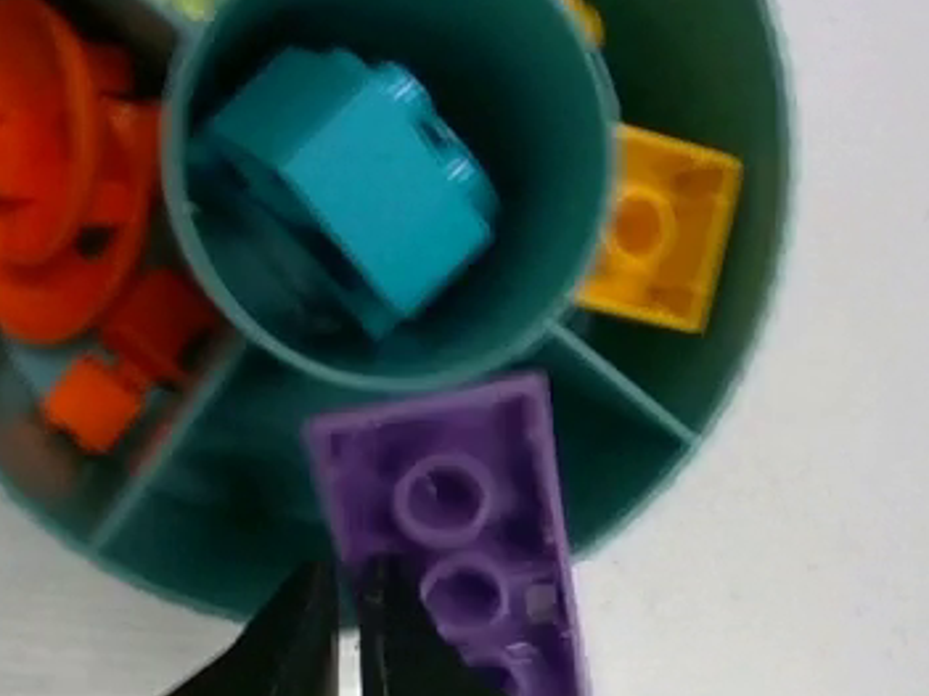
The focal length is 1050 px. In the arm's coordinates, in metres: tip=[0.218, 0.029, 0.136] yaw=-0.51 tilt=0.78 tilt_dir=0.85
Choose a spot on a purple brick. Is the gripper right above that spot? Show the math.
Purple brick: at (448, 551)
Spot straight below the gripper: (272, 467)
Gap right in the picture ~ 0.012 m
Gap up in the picture ~ 0.005 m, after correcting for the viewing angle (in raw pixels, the point is below the landing spot)
Picture right, in the arm's axes = (cos(yaw), sin(yaw)) = (cos(-0.51), sin(-0.51)) = (0.873, -0.488)
Picture up, in the arm's axes = (-sin(yaw), cos(yaw)) = (0.488, 0.873)
Move = gap right * picture right + gap up * picture up = 0.012 * (0.873, -0.488) + 0.005 * (0.488, 0.873) = (0.013, -0.001) m
Target = tip + move = (0.218, 0.029) + (0.013, -0.001) = (0.231, 0.028) m
Length of the move = sqrt(0.013**2 + (-0.001)**2) = 0.013 m
Lined up (within 0.02 m)? 0.013 < 0.02, so yes
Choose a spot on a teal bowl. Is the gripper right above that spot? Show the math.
Teal bowl: at (14, 461)
Spot straight below the gripper: (272, 467)
Gap right in the picture ~ -0.050 m
Gap up in the picture ~ 0.013 m
Picture right, in the arm's axes = (cos(yaw), sin(yaw)) = (cos(-0.51), sin(-0.51)) = (0.873, -0.488)
Picture up, in the arm's axes = (-sin(yaw), cos(yaw)) = (0.488, 0.873)
Move = gap right * picture right + gap up * picture up = -0.050 * (0.873, -0.488) + 0.013 * (0.488, 0.873) = (-0.037, 0.036) m
Target = tip + move = (0.218, 0.029) + (-0.037, 0.036) = (0.181, 0.065) m
Length of the move = sqrt((-0.037)**2 + 0.036**2) = 0.052 m
Lined up (within 0.02 m)? 0.052 >= 0.02, so no
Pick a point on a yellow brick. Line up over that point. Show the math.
Yellow brick: at (663, 236)
Spot straight below the gripper: (272, 467)
Gap right in the picture ~ 0.063 m
Gap up in the picture ~ 0.050 m
Picture right, in the arm's axes = (cos(yaw), sin(yaw)) = (cos(-0.51), sin(-0.51)) = (0.873, -0.488)
Picture up, in the arm's axes = (-sin(yaw), cos(yaw)) = (0.488, 0.873)
Move = gap right * picture right + gap up * picture up = 0.063 * (0.873, -0.488) + 0.050 * (0.488, 0.873) = (0.079, 0.013) m
Target = tip + move = (0.218, 0.029) + (0.079, 0.013) = (0.297, 0.042) m
Length of the move = sqrt(0.079**2 + 0.013**2) = 0.080 m
Lined up to begin with (within 0.02 m)? 0.080 >= 0.02, so no
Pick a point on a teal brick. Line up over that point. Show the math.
Teal brick: at (348, 199)
Spot straight below the gripper: (272, 467)
Gap right in the picture ~ 0.001 m
Gap up in the picture ~ 0.053 m
Picture right, in the arm's axes = (cos(yaw), sin(yaw)) = (cos(-0.51), sin(-0.51)) = (0.873, -0.488)
Picture up, in the arm's axes = (-sin(yaw), cos(yaw)) = (0.488, 0.873)
Move = gap right * picture right + gap up * picture up = 0.001 * (0.873, -0.488) + 0.053 * (0.488, 0.873) = (0.027, 0.046) m
Target = tip + move = (0.218, 0.029) + (0.027, 0.046) = (0.245, 0.075) m
Length of the move = sqrt(0.027**2 + 0.046**2) = 0.053 m
Lined up to begin with (within 0.02 m)? 0.053 >= 0.02, so no
